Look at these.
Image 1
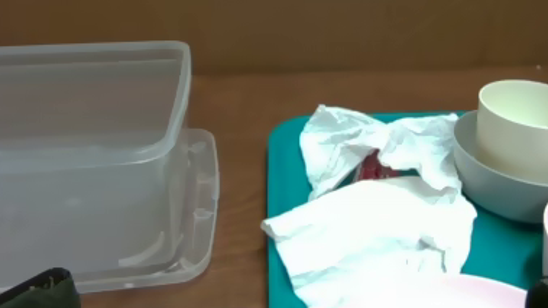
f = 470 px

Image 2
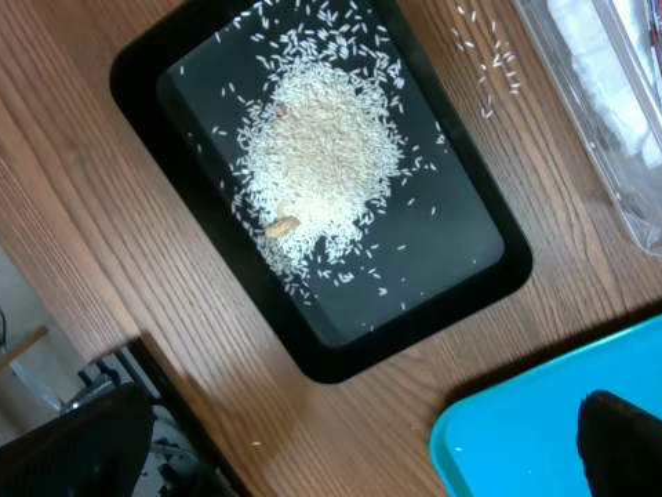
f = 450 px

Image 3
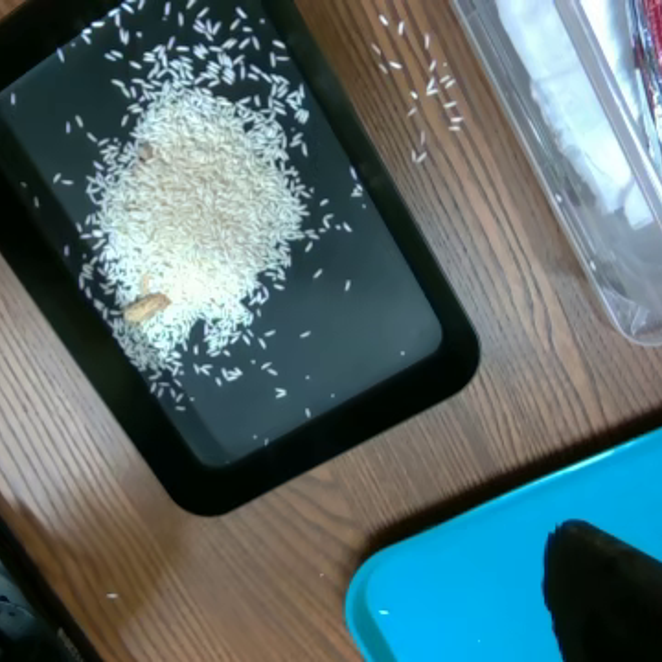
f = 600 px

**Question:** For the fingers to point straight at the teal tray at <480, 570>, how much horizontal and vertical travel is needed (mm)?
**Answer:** right 137 and down 227

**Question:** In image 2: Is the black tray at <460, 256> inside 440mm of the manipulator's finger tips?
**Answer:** yes

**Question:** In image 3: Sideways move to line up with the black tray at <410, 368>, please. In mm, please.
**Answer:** right 85

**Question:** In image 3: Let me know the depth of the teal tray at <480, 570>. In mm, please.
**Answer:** 375

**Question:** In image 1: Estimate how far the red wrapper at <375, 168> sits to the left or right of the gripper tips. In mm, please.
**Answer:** right 58

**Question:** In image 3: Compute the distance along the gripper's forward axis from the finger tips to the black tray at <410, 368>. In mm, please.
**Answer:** 233

